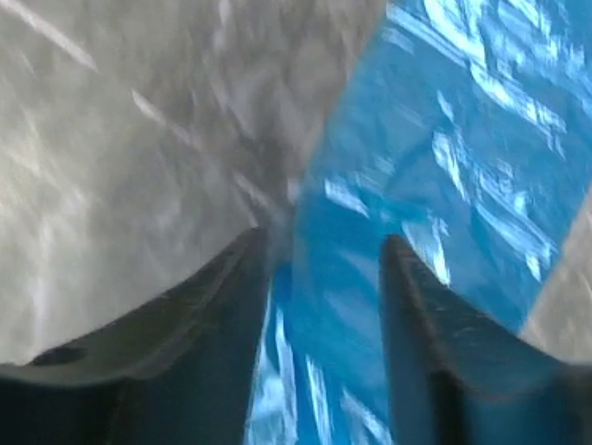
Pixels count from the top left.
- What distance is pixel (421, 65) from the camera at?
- 8.7 inches.
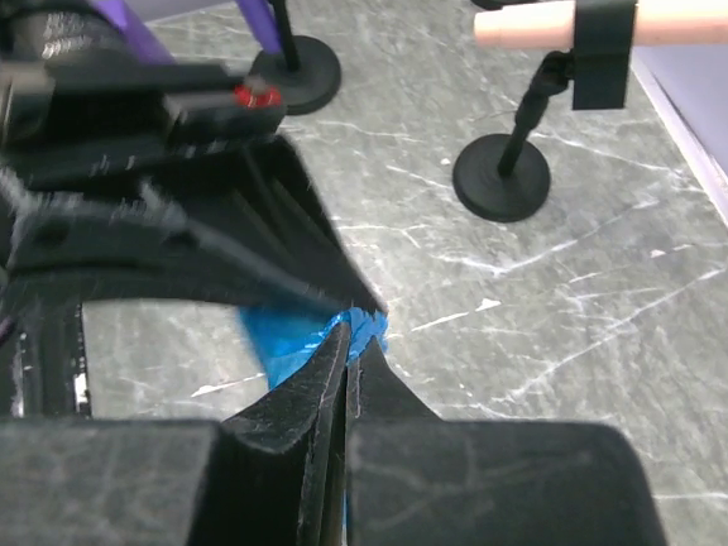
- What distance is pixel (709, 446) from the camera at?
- 18.3 inches.
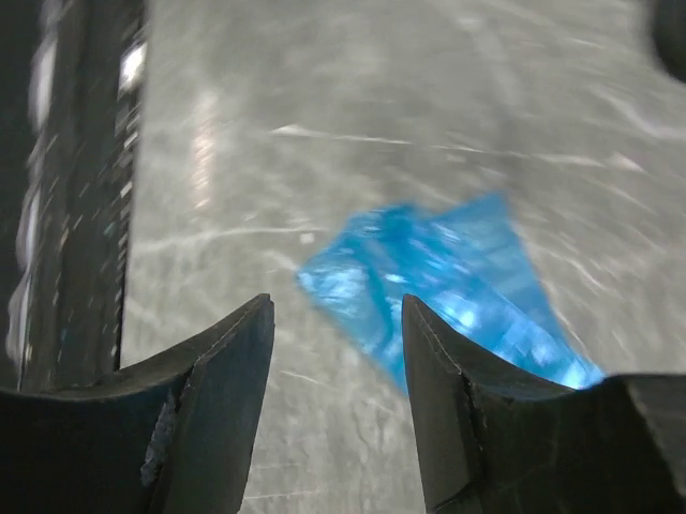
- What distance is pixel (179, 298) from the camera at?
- 12.7 inches.
